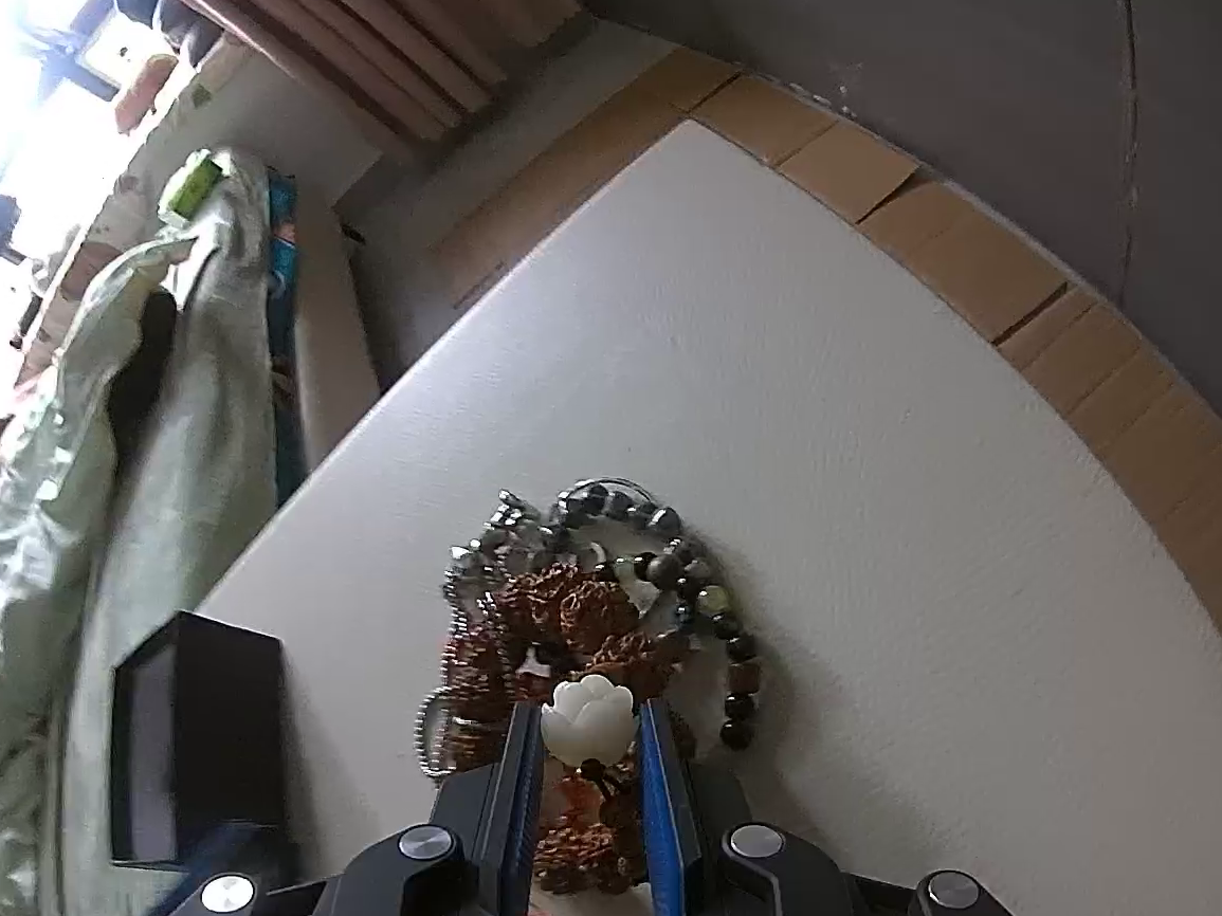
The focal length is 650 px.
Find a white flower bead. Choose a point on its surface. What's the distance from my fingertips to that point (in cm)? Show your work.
Where the fingertips would meet: at (589, 735), depth ≈ 12.9 cm
White flower bead: at (586, 720), depth ≈ 13.6 cm
Forward = object depth - fingertip depth = 13.6 - 12.9 = 0.7 cm
Right of the fingertips ≈ -0.1 cm
Down from the fingertips ≈ -0.2 cm
Total distance = sqrt(forward^2 + right^2 + down^2) = sqrt(0.7^2 + (-0.1)^2 + (-0.2)^2) = 0.7 cm
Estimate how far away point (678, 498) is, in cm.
19.3
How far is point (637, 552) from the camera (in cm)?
19.6
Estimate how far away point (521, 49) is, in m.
1.21
